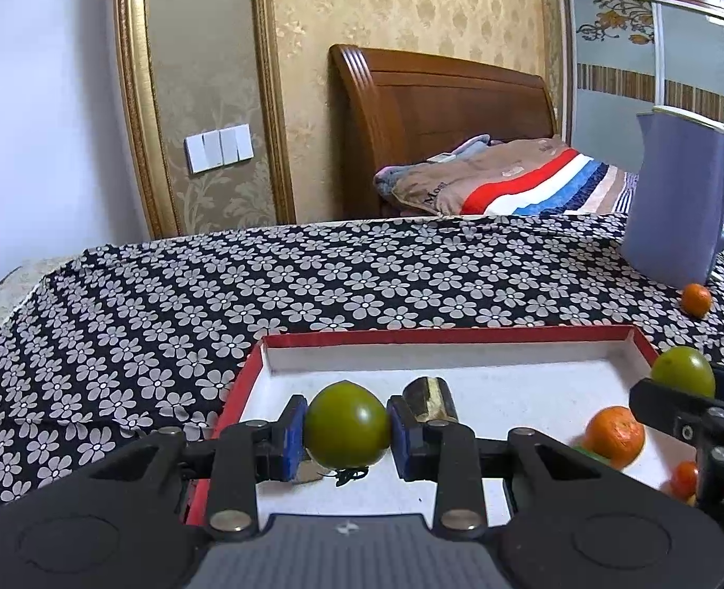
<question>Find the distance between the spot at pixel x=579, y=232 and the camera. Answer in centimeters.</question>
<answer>56.3cm</answer>
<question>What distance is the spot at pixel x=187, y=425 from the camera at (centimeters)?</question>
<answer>25.3cm</answer>
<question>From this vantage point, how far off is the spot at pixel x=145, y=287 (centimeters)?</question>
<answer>45.5cm</answer>
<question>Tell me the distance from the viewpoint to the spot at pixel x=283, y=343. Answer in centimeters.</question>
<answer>29.1cm</answer>
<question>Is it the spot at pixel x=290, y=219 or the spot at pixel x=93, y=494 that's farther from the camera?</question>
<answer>the spot at pixel x=290, y=219</answer>
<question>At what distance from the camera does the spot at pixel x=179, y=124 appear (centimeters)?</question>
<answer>78.7cm</answer>
